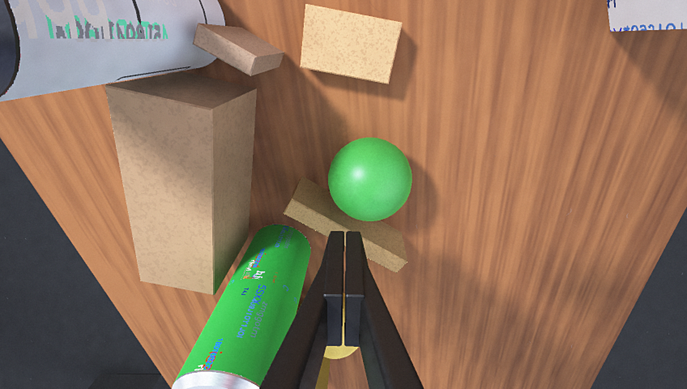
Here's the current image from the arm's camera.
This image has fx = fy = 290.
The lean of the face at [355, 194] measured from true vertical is 69 degrees.
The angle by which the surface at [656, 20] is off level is 90 degrees.
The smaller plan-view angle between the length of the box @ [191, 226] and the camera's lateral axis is 78 degrees.
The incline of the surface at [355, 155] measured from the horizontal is 62 degrees.
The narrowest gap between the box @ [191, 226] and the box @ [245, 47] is 2.0 centimetres.
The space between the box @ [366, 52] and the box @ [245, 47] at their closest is 1.4 centimetres.
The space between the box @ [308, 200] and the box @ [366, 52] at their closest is 8.0 centimetres.
